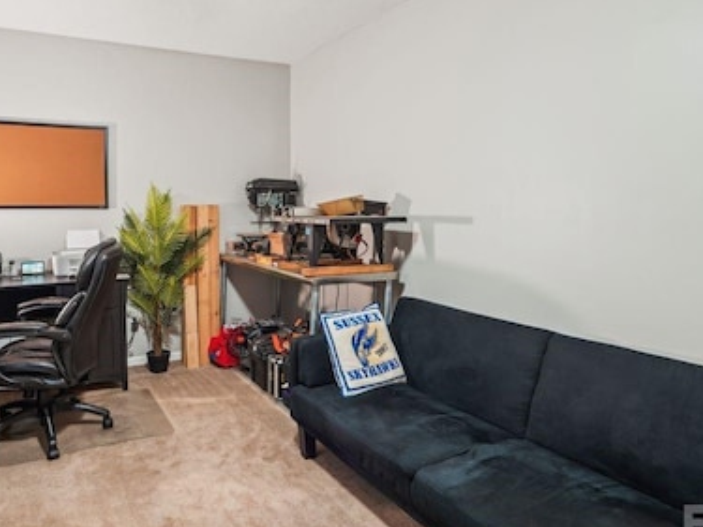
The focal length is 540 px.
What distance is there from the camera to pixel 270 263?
3558mm

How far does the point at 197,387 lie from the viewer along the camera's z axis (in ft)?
12.5

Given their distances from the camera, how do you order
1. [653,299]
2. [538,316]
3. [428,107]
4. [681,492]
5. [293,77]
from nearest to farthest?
1. [681,492]
2. [653,299]
3. [538,316]
4. [428,107]
5. [293,77]

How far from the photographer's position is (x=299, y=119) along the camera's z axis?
15.3 feet

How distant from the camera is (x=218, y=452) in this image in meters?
2.85

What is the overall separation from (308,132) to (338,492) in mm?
2951

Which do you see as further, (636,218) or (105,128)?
(105,128)

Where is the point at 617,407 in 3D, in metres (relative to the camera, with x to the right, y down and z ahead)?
(0.91, 0.50, 2.10)

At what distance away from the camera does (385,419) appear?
95.1 inches

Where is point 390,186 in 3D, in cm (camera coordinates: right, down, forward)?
(24, -52, 359)

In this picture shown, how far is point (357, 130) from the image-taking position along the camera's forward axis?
3897 millimetres

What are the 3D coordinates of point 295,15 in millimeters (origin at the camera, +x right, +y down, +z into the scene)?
(-392, -1692, 3513)

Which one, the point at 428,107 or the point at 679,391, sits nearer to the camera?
the point at 679,391

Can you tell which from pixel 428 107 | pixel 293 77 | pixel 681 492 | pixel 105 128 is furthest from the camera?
pixel 293 77

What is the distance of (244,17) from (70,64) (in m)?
1.45

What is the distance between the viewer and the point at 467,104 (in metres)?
2.98

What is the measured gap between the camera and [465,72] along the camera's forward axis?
9.75 ft

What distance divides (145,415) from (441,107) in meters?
2.57

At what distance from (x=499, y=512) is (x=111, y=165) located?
357 centimetres

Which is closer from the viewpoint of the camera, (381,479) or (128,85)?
(381,479)

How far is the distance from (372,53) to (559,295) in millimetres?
2085

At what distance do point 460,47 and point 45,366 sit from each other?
2797mm

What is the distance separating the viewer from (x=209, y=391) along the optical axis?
12.3 ft
